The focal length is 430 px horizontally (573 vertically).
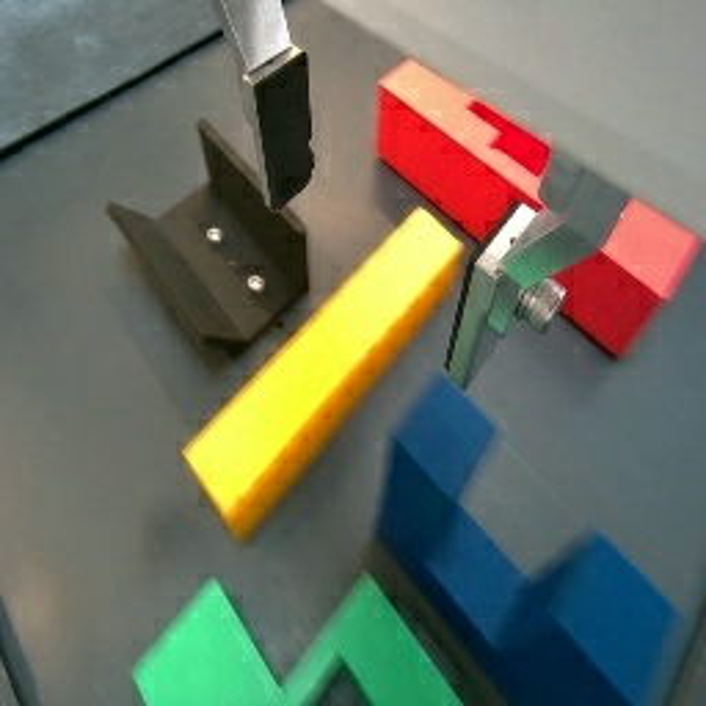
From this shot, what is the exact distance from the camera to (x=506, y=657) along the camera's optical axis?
0.612 ft

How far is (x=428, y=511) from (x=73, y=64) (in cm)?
44.1

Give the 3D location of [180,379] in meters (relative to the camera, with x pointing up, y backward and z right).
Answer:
(-0.013, -0.287, -0.110)

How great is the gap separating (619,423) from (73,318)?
37.9cm

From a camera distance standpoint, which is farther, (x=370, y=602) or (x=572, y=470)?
(x=572, y=470)

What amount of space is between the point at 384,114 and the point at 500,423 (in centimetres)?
20.7

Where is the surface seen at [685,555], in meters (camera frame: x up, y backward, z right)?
(-0.087, -0.244, 0.195)

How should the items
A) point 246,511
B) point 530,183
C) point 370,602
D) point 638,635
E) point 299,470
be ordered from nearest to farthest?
point 638,635 → point 370,602 → point 246,511 → point 299,470 → point 530,183

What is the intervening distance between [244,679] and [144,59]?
43.4cm

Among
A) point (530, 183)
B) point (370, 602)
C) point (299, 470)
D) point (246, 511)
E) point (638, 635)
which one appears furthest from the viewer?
point (530, 183)

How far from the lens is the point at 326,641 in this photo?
19.7 cm

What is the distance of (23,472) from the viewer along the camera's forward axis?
0.259m

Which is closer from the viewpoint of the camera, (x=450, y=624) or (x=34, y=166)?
(x=450, y=624)

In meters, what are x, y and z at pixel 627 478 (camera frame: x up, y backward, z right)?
(-0.058, -0.263, 0.174)

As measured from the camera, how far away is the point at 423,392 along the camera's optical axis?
0.563 ft

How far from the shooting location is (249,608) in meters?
0.230

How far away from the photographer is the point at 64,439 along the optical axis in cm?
26.8

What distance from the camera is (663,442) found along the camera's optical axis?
0.273m

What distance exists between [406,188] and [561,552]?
23.8 cm

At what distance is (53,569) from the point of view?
23.6cm

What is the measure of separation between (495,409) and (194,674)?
20.5 cm

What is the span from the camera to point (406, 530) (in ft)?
0.670

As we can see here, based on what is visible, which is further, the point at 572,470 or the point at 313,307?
the point at 313,307
